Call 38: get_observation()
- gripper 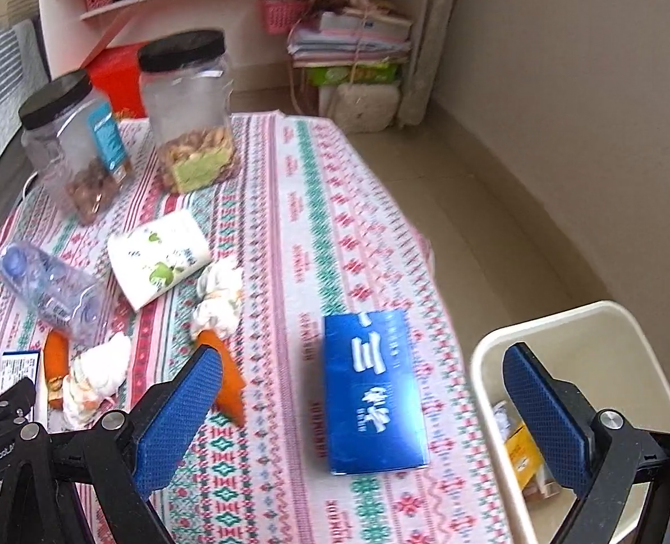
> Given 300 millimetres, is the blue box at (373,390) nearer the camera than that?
yes
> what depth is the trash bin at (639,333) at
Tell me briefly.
About 258 millimetres.
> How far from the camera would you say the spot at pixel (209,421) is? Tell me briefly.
It's about 217 millimetres away.
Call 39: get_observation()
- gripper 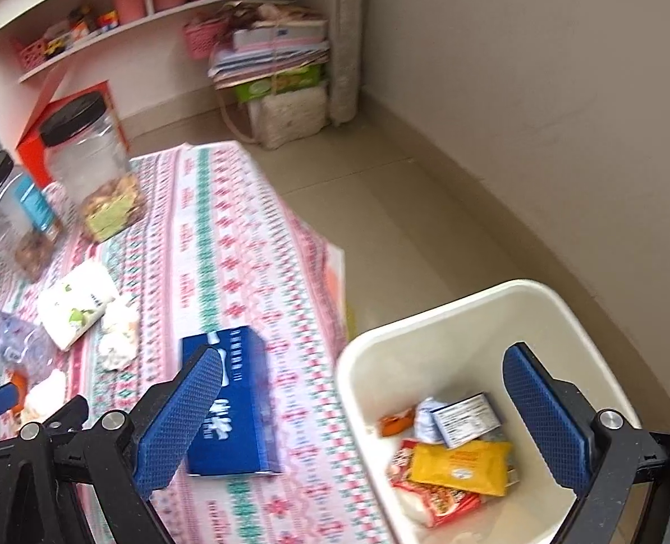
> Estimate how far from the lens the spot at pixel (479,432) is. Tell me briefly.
It's 379 millimetres away.
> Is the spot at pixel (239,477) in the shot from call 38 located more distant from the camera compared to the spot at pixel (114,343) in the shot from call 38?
no
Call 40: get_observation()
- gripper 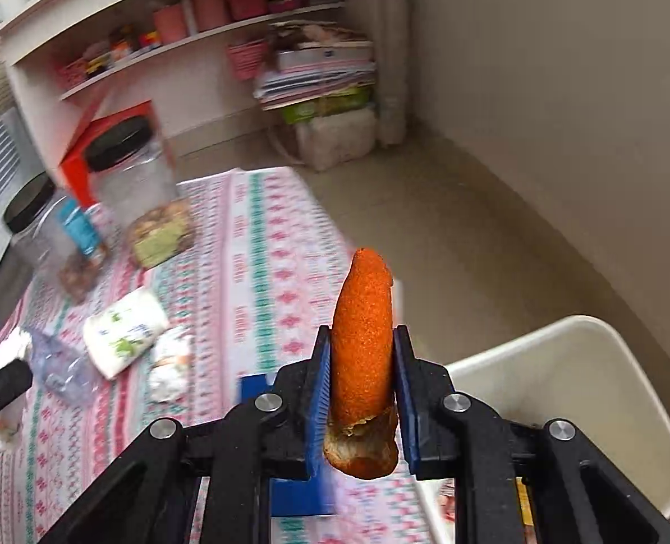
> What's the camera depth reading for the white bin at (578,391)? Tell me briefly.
That's 292 millimetres.
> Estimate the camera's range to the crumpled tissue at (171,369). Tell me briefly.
268 millimetres, roughly.
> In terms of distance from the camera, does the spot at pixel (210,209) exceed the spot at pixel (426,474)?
yes
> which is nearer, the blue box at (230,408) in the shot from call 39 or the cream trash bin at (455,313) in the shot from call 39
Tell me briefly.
The nearer one is the blue box.
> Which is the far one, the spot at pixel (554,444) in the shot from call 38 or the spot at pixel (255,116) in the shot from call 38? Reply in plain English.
The spot at pixel (255,116) in the shot from call 38, I'd say.
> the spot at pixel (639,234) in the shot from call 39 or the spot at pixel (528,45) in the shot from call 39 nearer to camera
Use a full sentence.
The spot at pixel (639,234) in the shot from call 39 sits closer.
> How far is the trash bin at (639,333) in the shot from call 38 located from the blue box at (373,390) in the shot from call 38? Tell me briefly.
Just about 306 millimetres.
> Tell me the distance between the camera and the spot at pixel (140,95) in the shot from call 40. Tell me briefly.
Around 981 millimetres.
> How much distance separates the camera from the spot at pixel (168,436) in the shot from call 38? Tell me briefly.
I'd estimate 74 millimetres.
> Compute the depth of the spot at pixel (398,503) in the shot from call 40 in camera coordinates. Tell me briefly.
I'd say 201 millimetres.
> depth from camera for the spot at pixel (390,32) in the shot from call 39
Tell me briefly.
It's roughly 747 millimetres from the lens.
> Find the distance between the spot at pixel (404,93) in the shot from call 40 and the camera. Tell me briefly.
Estimated at 850 millimetres.
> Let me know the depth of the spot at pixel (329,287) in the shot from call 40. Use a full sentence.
The camera is 344 millimetres from the spot at pixel (329,287) in the shot from call 40.
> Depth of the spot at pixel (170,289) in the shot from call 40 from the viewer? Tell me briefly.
Looks like 369 millimetres.
